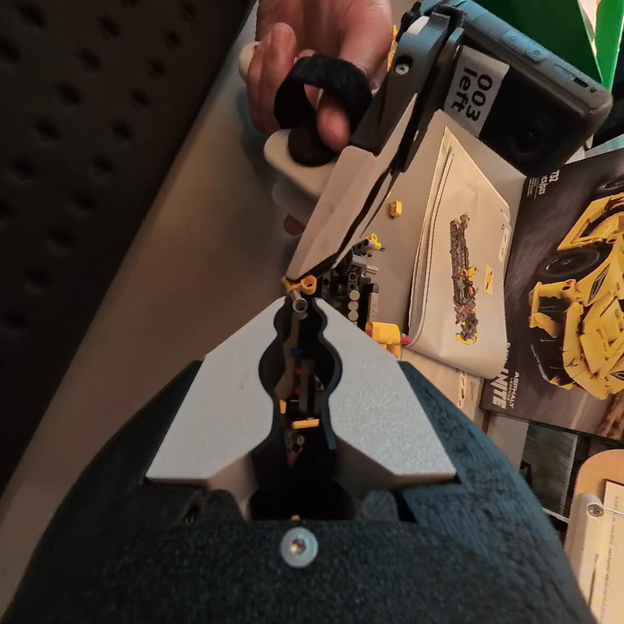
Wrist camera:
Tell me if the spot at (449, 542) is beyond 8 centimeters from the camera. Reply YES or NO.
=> NO.
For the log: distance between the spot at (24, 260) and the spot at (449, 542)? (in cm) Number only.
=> 19.0
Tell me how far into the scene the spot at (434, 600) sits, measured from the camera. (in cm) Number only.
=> 4.1
